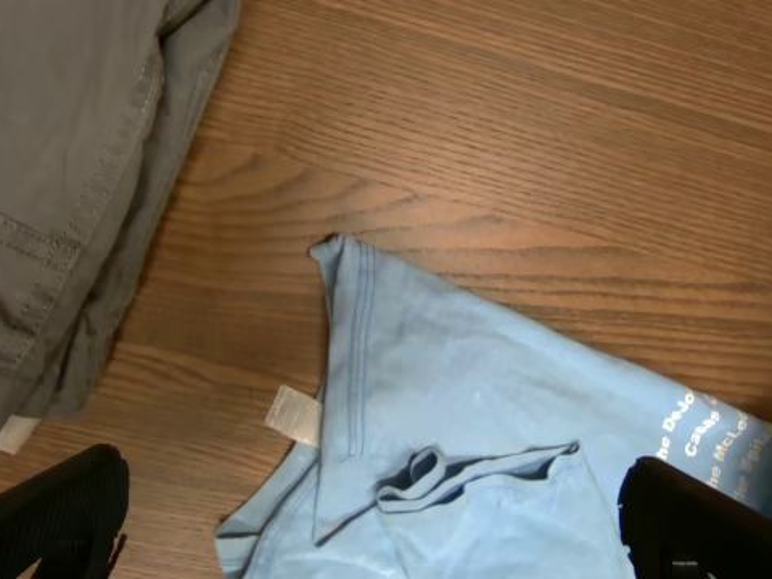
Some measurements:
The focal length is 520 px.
**Which vertical way does the arm shift, in its camera's picture, to aim straight at the fabric near 34,97?**
Up

**Do we move right or left to line up with the fabric near 34,97?**
Left

**The fabric near 34,97: how far in front of the fingers, along the direction the hand points? A rough figure will do. Say it as you would aloud.**
One hundred forty millimetres

